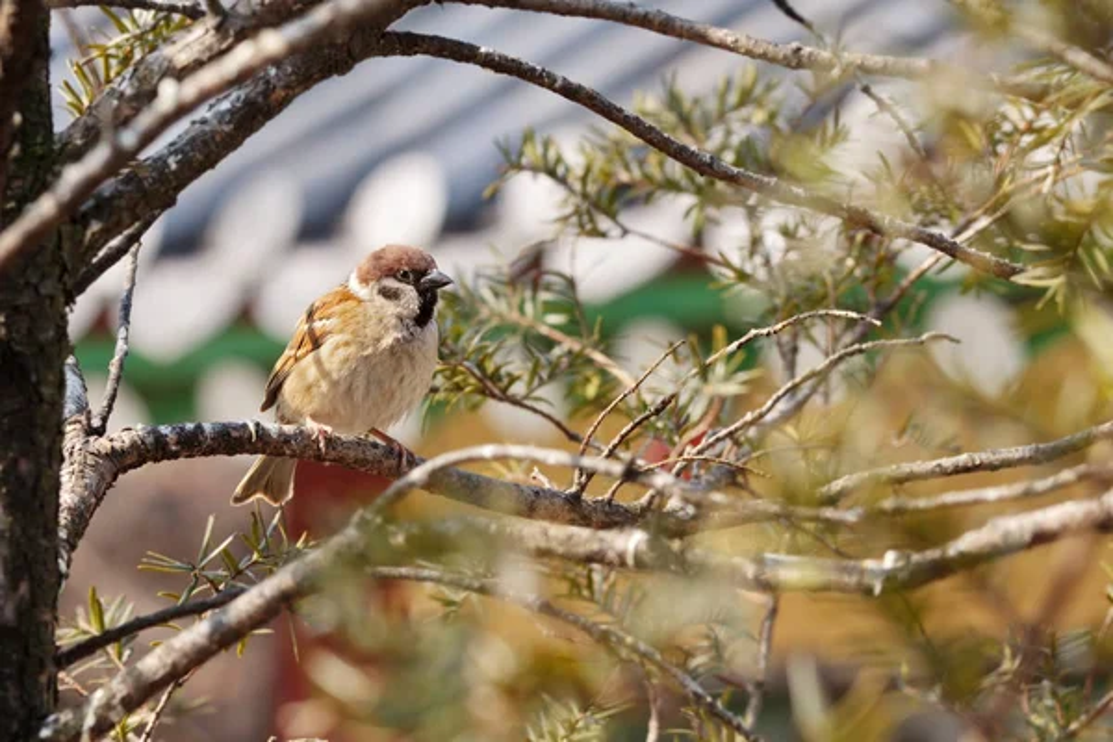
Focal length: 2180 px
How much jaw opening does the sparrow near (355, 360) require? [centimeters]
6 cm.
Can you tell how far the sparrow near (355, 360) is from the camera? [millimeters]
852 mm.
